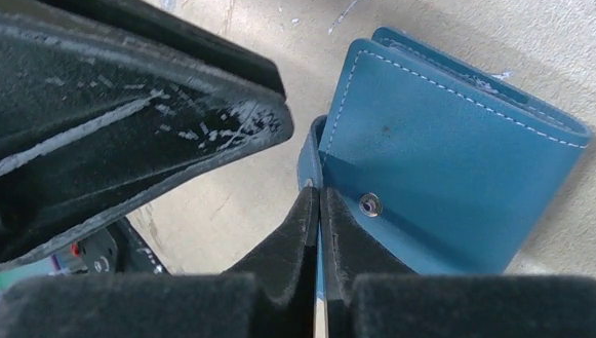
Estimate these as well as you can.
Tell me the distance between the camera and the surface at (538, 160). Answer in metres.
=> 0.120 m
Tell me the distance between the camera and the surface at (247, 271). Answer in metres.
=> 0.080 m
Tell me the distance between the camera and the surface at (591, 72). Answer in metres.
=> 0.118 m
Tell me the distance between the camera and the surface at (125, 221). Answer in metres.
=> 0.356 m
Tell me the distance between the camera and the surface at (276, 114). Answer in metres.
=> 0.114 m
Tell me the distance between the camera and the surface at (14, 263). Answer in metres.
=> 0.110 m
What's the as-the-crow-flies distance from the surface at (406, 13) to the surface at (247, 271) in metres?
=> 0.112 m
